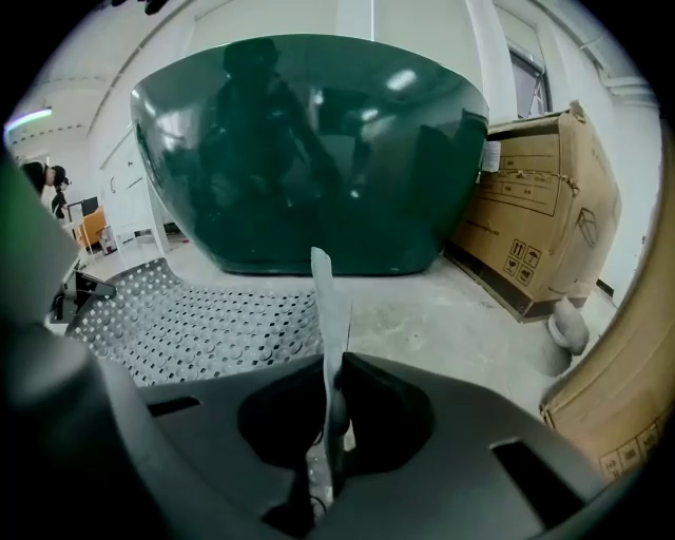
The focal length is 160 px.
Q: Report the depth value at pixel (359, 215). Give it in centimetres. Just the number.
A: 33.2
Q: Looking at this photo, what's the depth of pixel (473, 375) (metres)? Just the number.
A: 0.192
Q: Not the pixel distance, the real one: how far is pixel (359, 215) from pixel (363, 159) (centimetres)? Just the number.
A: 11.5
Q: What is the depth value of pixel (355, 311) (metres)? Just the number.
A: 0.328
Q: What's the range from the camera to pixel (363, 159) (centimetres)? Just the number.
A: 25.4
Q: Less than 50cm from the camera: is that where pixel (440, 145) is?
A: Yes
